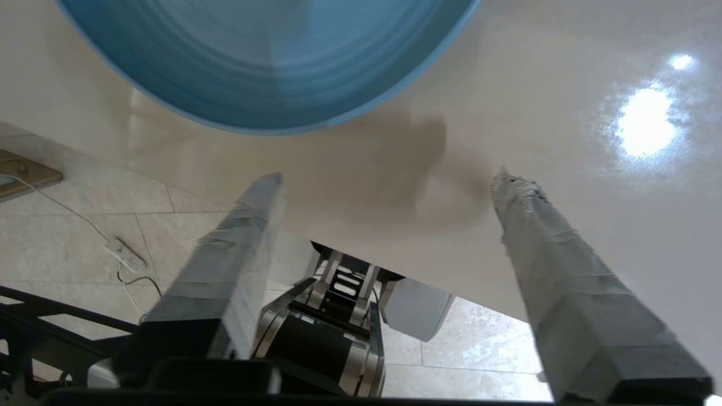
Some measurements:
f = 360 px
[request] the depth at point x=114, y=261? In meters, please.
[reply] 1.594 meters
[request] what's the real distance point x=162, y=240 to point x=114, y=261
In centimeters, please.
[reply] 29.5 centimeters
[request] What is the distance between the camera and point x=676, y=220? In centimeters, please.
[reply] 13.9 centimeters
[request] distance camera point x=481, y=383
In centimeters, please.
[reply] 138.2 centimeters
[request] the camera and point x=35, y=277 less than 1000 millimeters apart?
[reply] Nope
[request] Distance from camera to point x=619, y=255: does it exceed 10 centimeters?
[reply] Yep
